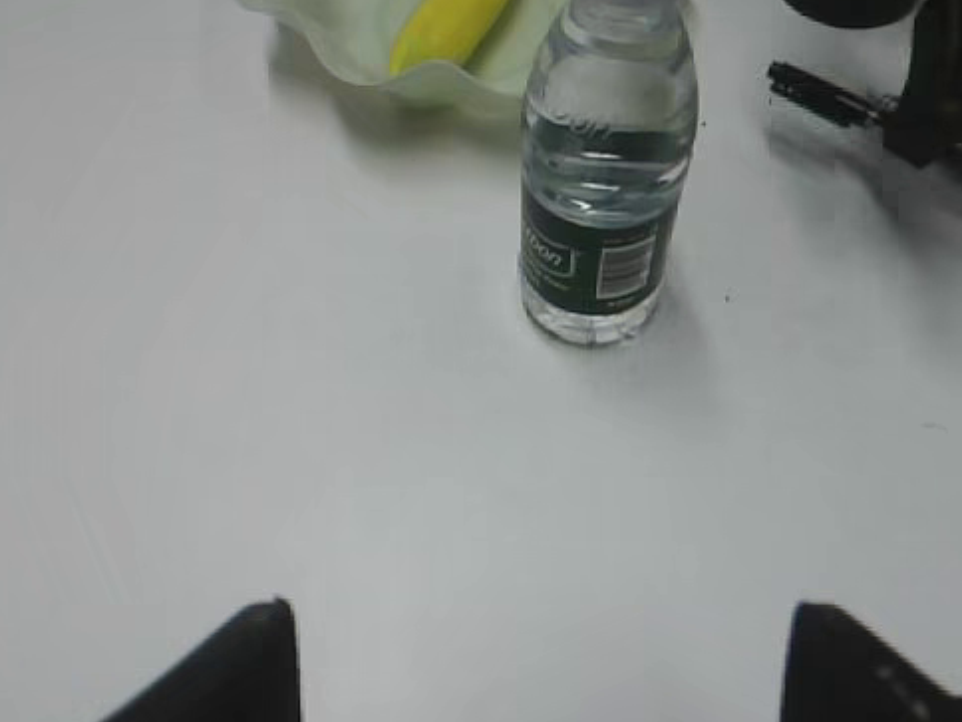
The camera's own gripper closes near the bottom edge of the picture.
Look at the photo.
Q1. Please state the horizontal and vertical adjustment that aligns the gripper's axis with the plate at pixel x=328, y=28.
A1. 9.7 centimeters to the left, 7.6 centimeters up

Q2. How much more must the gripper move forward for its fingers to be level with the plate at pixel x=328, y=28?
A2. Roughly 41.2 centimeters

